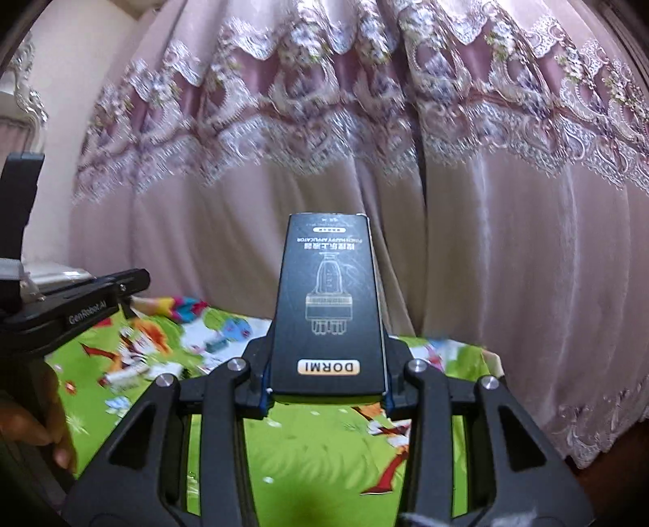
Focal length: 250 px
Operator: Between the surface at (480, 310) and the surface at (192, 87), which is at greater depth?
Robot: The surface at (192, 87) is the farther one.
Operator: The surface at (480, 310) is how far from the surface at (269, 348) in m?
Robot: Straight line: 0.588 metres.
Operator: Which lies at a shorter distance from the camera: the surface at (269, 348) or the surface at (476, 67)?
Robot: Pretty sure it's the surface at (269, 348).
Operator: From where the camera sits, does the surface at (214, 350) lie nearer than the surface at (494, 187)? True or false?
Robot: false
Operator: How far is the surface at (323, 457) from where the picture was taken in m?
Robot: Around 0.257 metres.
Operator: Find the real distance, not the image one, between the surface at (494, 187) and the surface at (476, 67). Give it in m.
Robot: ~0.346 metres
